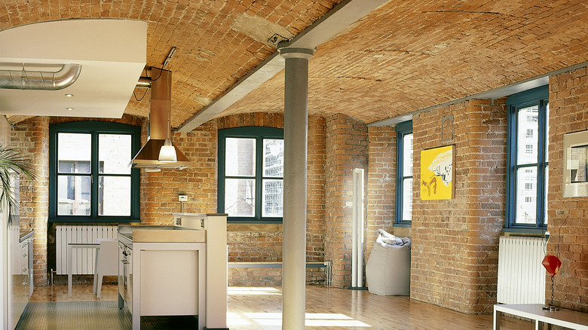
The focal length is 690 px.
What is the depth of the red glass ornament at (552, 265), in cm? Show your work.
Opposite edges: (545, 255), (558, 271)
Actual span: about 20.5 cm
Span in pixels = sqrt((558 - 545)^2 + (271 - 255)^2) = 21 px
Distance from the camera = focal length * actual span / span in pixels = 690 * 20.5 / 21 = 673.6 cm
